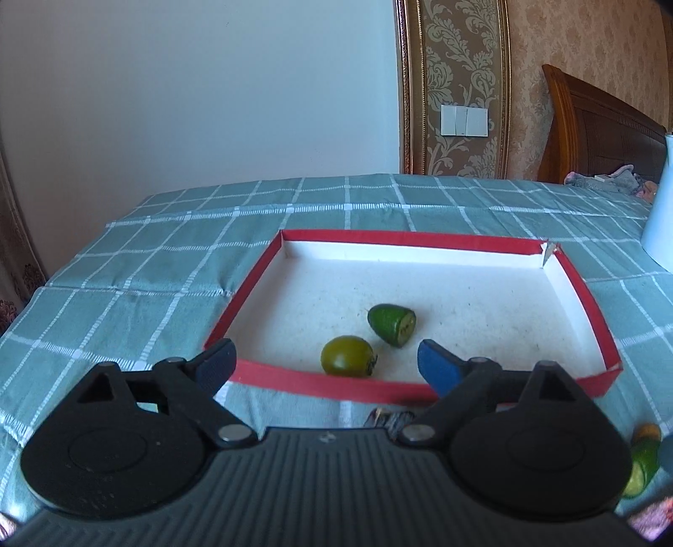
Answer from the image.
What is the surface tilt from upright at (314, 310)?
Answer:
88 degrees.
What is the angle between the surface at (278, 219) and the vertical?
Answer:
90 degrees.
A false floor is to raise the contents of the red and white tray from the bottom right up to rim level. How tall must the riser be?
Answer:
31mm.
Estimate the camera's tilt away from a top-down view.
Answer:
56 degrees.
